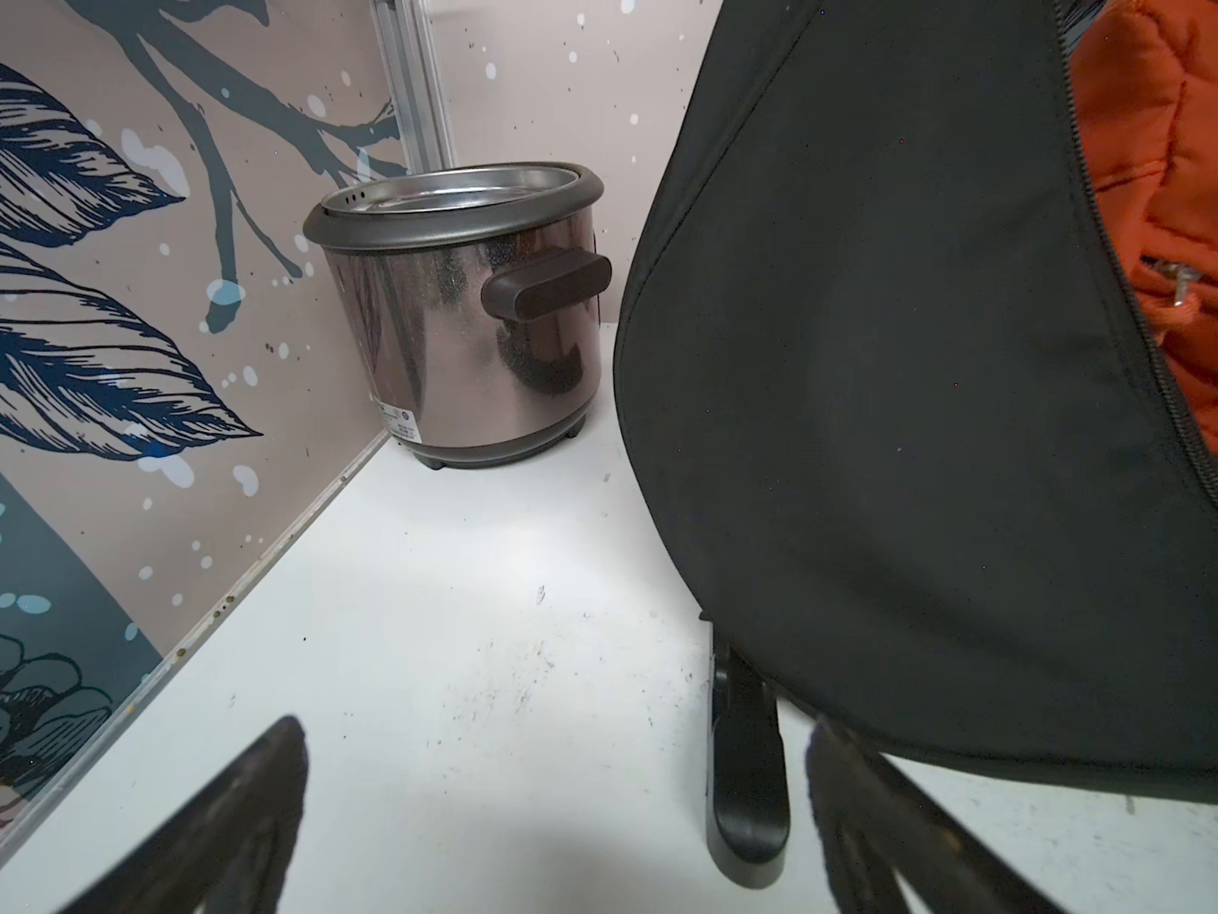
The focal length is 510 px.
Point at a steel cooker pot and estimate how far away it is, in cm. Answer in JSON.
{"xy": [472, 271], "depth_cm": 29.7}
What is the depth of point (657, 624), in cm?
27.2
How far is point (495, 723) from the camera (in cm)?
24.1
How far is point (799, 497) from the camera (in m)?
0.18
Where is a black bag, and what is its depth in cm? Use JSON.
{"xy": [959, 528], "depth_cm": 17.3}
